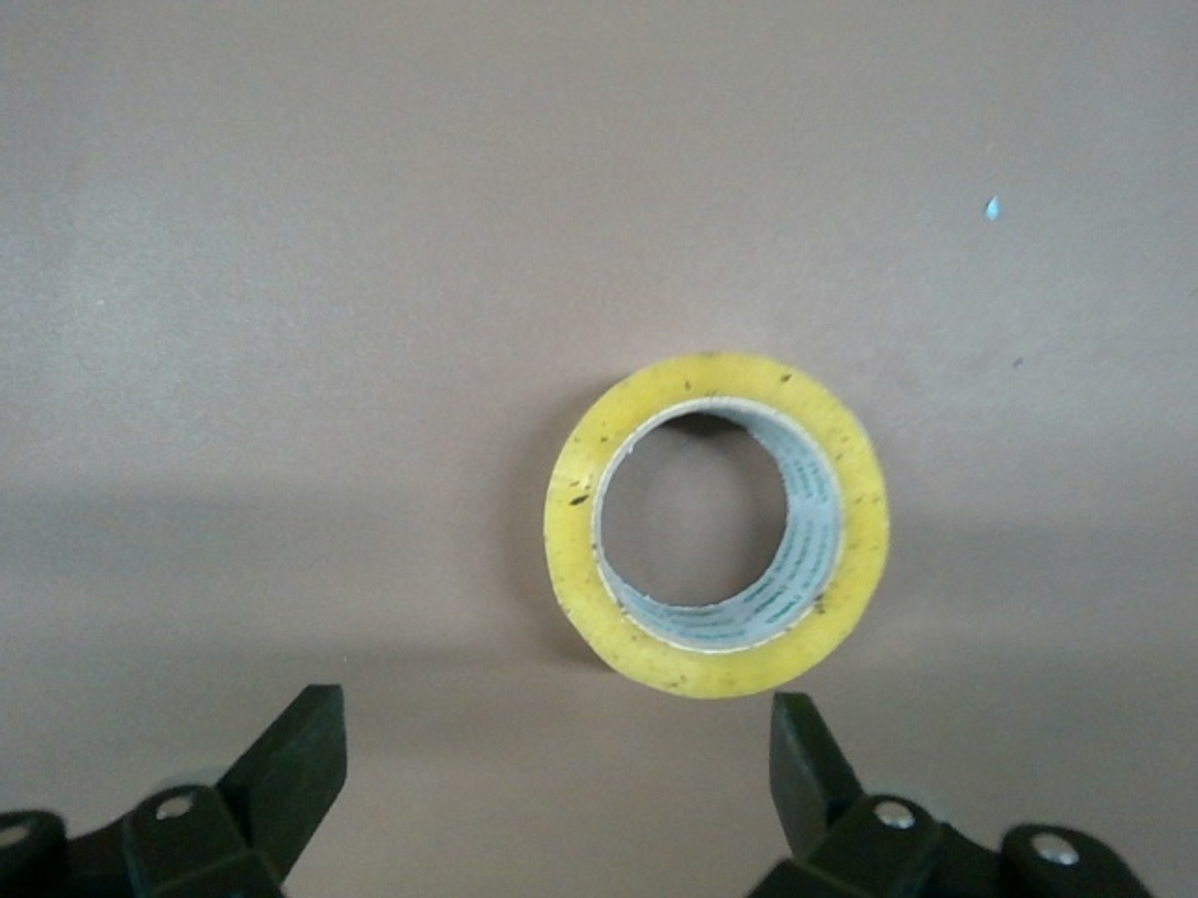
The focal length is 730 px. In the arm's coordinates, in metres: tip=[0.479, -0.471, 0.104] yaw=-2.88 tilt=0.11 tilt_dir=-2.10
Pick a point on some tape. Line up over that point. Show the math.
Tape: at (745, 644)
Spot straight below the gripper: (555, 620)
Gap right in the picture ≈ 0.059 m
Gap up in the picture ≈ 0.002 m
Picture right, in the arm's axes = (cos(yaw), sin(yaw)) = (cos(-2.88), sin(-2.88)) = (-0.966, -0.259)
Picture up, in the arm's axes = (-sin(yaw), cos(yaw)) = (0.259, -0.966)
Move = gap right · picture right + gap up · picture up = 0.059 · (-0.966, -0.259) + 0.002 · (0.259, -0.966) = (-0.056, -0.017) m
Goal = tip + move = (0.479, -0.471) + (-0.056, -0.017) = (0.423, -0.488) m
Length of the move = √((-0.056)² + (-0.017)²) = 0.059 m
Lined up before the move (within 0.02 m)? 0.059 ≥ 0.02, so no
